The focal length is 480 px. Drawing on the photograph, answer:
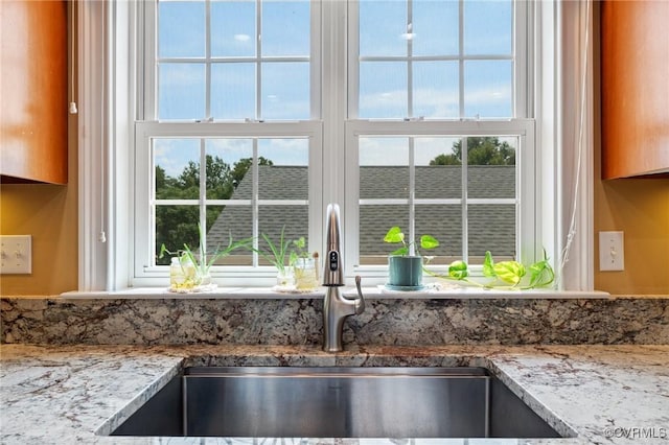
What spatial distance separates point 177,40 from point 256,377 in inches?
45.3

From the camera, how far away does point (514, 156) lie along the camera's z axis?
162 cm

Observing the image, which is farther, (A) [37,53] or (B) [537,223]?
(B) [537,223]

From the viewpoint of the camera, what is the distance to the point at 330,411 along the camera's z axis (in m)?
1.27

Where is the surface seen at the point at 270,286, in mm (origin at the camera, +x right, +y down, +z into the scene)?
(-211, 211, 1579)

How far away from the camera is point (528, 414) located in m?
1.06

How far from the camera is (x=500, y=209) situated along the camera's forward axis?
1612mm

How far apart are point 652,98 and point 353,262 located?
94 centimetres

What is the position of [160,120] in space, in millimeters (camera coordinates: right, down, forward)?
(-592, -347, 1634)

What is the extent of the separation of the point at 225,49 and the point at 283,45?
201 mm

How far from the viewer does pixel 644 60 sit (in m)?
1.22

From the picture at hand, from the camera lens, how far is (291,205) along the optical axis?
1.61m

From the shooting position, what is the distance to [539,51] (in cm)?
158

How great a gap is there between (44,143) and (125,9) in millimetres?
548

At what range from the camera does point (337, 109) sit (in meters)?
1.59

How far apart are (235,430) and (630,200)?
1315 mm

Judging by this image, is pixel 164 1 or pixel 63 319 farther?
pixel 164 1

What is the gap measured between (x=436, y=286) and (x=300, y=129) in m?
0.68

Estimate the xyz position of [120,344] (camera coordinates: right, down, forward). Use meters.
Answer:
(-0.62, 0.35, 1.39)

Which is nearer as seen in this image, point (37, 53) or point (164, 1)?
point (37, 53)

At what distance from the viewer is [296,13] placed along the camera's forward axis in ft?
5.33
